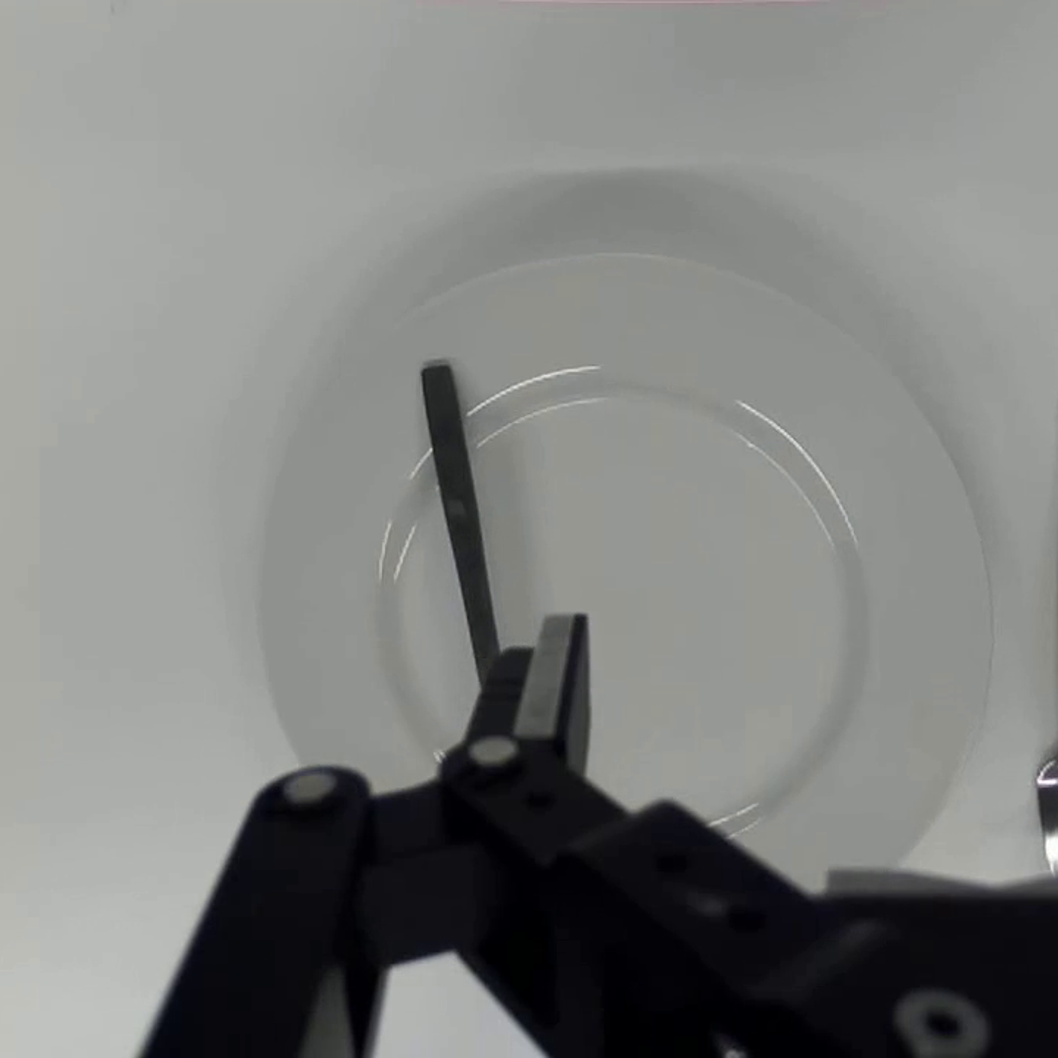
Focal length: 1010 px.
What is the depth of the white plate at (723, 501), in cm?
34.2
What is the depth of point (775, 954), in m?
0.079
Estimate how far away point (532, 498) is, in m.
0.358
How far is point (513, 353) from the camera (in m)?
0.339
